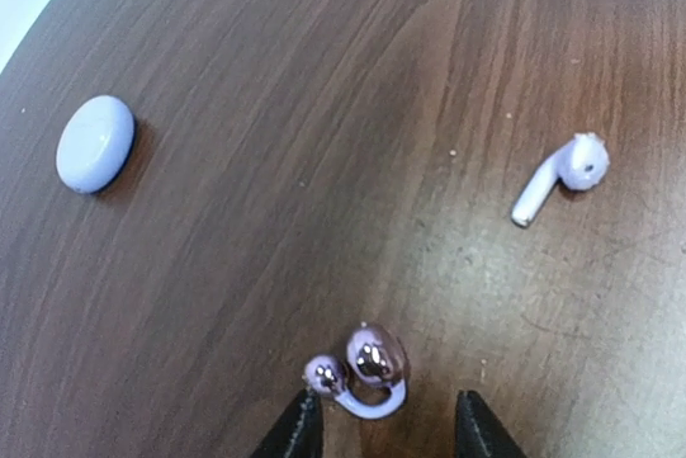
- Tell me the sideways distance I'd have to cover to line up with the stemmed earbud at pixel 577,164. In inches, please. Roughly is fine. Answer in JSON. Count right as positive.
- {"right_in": 2}
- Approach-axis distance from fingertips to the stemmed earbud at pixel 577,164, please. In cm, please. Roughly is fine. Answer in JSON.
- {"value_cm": 4}
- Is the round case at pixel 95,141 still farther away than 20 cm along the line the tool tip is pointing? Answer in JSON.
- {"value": false}
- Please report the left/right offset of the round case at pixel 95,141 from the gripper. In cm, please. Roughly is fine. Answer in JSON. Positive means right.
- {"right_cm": -13}
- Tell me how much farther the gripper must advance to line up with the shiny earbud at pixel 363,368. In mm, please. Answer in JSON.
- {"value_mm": 14}
